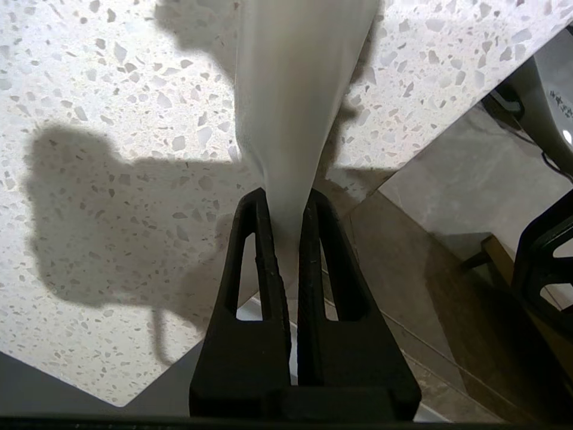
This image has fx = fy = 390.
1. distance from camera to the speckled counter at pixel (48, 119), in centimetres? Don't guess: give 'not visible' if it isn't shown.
~13.0 centimeters
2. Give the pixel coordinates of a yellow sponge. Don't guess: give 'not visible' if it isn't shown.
not visible
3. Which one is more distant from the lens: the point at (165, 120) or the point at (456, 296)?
The point at (456, 296)
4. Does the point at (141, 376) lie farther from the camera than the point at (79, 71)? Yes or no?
Yes
